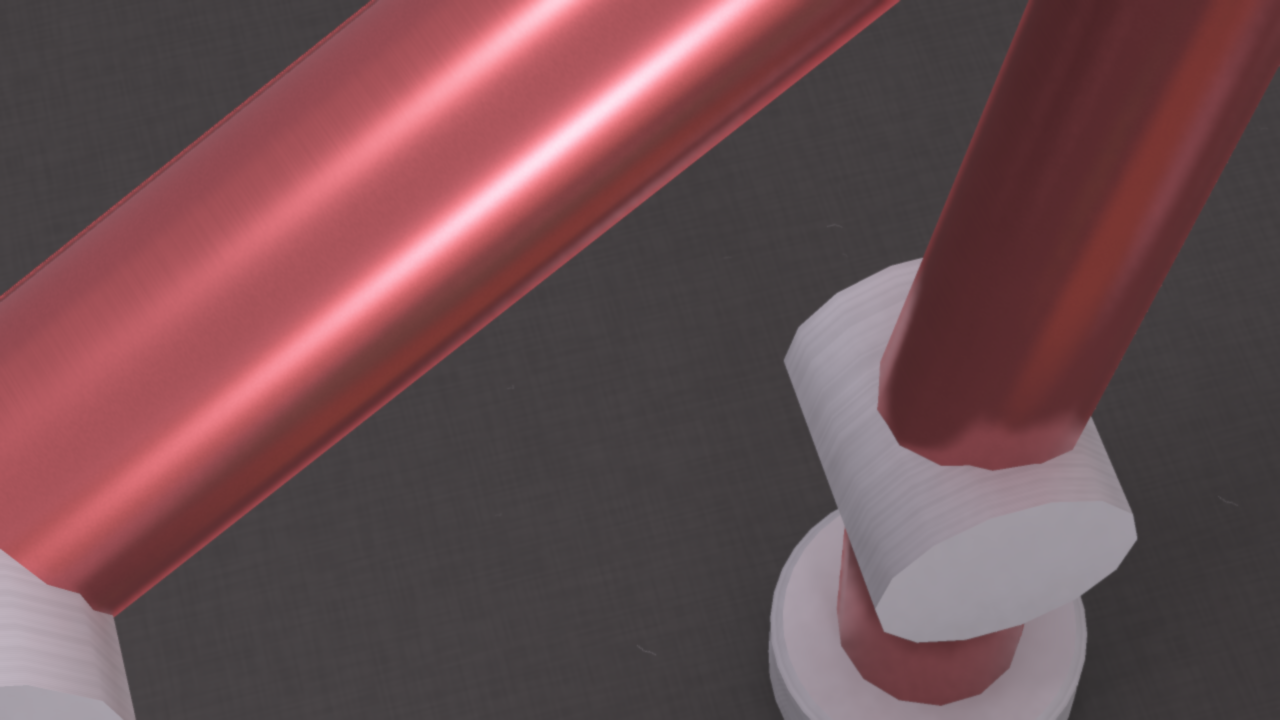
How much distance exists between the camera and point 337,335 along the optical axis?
1.732 ft

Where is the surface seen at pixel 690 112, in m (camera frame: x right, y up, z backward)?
(0.009, 0.045, -0.530)

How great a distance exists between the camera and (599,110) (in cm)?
52.2

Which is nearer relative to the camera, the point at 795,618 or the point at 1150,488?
the point at 795,618

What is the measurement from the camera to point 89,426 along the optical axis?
1.727 feet

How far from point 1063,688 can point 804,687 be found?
0.279 feet

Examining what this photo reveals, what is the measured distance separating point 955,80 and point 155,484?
0.637 meters

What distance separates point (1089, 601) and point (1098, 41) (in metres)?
0.372

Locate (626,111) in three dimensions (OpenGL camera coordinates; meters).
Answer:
(-0.002, 0.045, -0.523)

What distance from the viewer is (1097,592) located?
1.005m

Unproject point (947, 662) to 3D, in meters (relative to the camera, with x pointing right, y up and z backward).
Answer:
(0.097, -0.096, -0.918)

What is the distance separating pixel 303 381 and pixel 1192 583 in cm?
54.5

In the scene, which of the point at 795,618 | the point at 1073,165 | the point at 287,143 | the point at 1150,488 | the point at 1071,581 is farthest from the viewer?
the point at 1150,488

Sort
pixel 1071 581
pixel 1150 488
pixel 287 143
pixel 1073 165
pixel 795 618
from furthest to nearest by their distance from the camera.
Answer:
pixel 1150 488 → pixel 795 618 → pixel 1071 581 → pixel 1073 165 → pixel 287 143

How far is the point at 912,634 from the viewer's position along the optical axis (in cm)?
85.7

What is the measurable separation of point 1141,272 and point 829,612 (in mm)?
260

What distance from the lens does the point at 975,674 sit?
0.933 metres

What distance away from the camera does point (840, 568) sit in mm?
939

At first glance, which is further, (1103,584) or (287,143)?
(1103,584)

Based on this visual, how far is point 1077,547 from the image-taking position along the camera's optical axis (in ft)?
2.748

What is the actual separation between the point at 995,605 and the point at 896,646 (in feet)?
0.222

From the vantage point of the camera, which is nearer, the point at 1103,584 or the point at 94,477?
the point at 94,477

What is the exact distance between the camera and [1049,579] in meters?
0.851
